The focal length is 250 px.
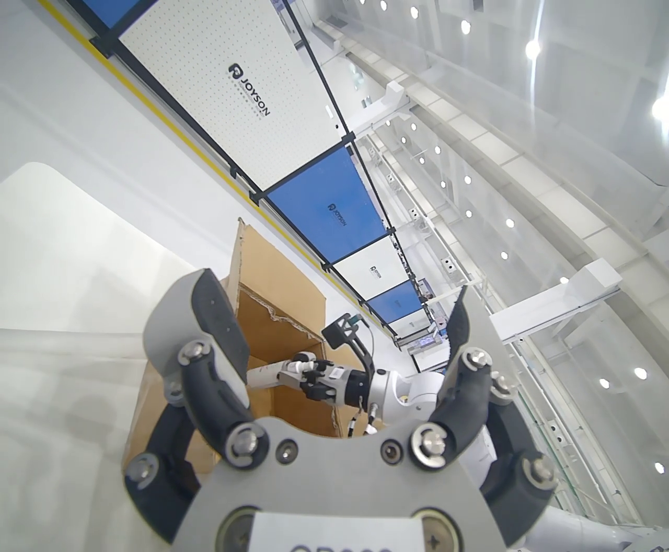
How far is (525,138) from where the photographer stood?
4.78 meters

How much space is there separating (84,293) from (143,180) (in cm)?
134.5

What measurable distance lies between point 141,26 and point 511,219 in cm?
661.1

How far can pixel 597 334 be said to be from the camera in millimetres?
4741

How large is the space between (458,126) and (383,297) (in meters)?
4.45

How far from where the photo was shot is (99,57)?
1.38m

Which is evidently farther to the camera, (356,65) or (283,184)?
(356,65)

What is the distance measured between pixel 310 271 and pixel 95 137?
2.13 meters

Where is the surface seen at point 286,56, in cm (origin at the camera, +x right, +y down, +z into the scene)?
(-38.2, -156.7, 170.7)

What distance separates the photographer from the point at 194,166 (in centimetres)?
181.9

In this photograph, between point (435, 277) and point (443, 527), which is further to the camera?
point (435, 277)

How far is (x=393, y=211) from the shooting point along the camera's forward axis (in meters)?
7.01

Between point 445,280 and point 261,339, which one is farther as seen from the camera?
point 445,280

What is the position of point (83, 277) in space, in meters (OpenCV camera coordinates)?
(-0.378, 0.002, 0.347)

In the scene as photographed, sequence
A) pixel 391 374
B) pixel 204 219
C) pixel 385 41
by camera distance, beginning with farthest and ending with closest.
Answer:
pixel 385 41 > pixel 204 219 > pixel 391 374

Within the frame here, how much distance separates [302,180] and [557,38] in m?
4.67

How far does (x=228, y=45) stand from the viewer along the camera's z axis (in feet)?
5.17

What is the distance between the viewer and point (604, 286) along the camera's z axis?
405.9cm

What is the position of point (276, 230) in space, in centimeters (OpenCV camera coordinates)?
(-65.6, -48.7, 262.6)

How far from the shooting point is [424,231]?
694.8 cm

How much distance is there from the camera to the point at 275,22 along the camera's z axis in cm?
154.4

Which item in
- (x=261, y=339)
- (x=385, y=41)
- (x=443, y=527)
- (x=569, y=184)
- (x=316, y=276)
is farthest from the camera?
(x=385, y=41)

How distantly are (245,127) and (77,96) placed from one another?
1.07 m
